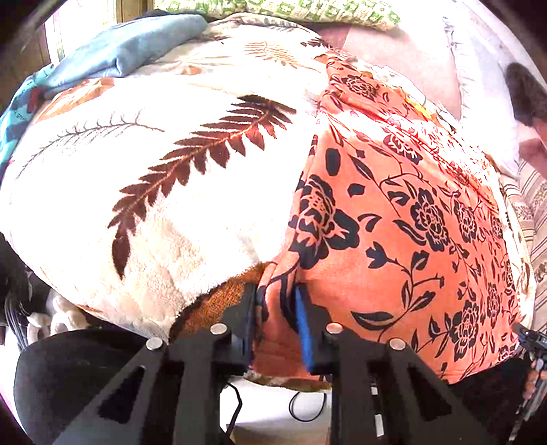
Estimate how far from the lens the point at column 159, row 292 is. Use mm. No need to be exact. It's about 109mm away.
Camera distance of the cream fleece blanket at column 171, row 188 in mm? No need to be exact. About 129mm from the camera.
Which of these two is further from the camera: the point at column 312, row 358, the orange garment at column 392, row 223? The more distant is the orange garment at column 392, row 223.
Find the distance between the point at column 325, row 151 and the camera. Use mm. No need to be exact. Maybe 162mm.
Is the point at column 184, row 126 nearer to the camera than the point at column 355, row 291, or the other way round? Pretty sure it's the point at column 355, row 291.
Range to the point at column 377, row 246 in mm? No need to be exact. About 141mm.
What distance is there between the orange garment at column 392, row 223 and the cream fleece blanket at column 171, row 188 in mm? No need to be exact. The distance is about 173mm.
